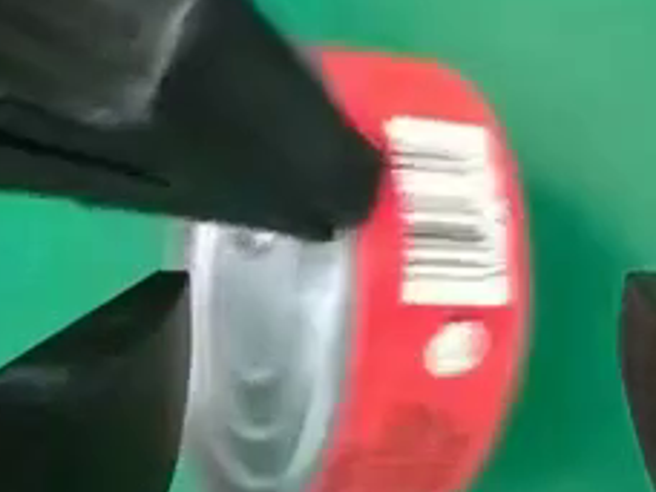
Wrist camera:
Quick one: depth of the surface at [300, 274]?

13.6 cm

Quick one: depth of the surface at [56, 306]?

25.8 cm

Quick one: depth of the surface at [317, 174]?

11.3 cm

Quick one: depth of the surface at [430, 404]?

12.8 cm

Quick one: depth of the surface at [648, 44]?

18.5 cm

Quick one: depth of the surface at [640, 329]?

10.3 cm

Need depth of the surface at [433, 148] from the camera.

13.1 cm

